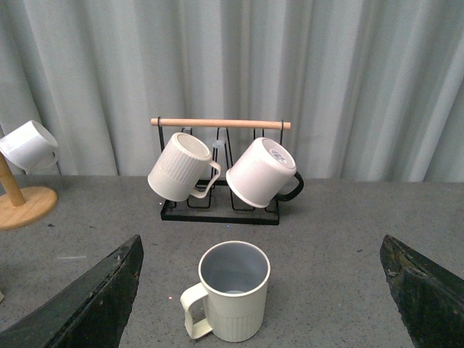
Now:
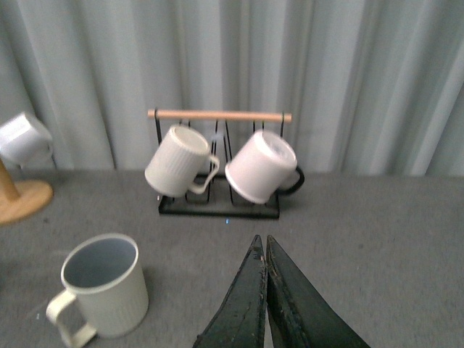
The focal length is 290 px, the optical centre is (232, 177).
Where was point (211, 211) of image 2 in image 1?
[212, 216]
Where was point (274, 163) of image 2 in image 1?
[274, 169]
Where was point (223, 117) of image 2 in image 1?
[224, 125]
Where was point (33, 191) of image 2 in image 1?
[38, 196]
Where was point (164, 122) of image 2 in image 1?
[167, 129]
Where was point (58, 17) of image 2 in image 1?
[65, 28]
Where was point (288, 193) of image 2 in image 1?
[288, 199]
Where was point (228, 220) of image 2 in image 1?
[228, 225]
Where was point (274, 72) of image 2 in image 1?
[274, 81]
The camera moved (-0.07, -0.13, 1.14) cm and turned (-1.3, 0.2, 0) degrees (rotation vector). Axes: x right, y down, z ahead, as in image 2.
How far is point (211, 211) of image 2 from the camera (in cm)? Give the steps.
In image 1: (212, 216)
Lens distortion: small
Corrected for the turn = (212, 216) rotated by (1.3, -0.2, 0) degrees = (211, 209)
Disparity in y = 209 - 211 = -2 px, too small to triangulate
Depth ≈ 54.0 cm
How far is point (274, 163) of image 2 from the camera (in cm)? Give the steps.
In image 1: (274, 169)
Lens distortion: small
Corrected for the turn = (274, 169) rotated by (1.3, -0.2, 0) degrees = (273, 162)
Disparity in x = 273 - 274 = -1 px, too small to triangulate
Depth ≈ 43.6 cm
